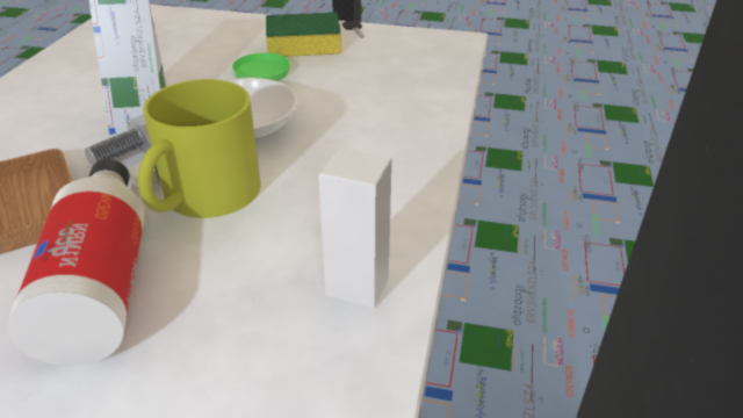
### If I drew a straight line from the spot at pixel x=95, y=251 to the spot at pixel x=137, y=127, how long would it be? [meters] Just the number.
0.22

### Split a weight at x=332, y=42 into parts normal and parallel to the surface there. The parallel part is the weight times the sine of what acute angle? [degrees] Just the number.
89

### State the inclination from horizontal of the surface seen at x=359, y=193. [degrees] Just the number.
90

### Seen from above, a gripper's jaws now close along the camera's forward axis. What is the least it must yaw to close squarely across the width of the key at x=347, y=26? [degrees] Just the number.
70

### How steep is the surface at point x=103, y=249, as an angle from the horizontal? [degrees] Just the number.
40

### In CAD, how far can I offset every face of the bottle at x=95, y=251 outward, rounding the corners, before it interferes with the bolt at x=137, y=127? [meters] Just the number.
0.05

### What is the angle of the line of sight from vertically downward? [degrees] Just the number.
52

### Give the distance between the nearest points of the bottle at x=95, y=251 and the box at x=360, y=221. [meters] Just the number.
0.13

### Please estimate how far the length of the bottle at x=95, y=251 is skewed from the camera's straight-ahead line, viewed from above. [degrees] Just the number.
10

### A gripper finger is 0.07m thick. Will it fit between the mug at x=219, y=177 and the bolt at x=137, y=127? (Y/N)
N

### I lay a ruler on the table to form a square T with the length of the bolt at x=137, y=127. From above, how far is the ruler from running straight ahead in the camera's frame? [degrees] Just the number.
47

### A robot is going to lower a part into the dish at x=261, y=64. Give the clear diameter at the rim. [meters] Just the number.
0.06

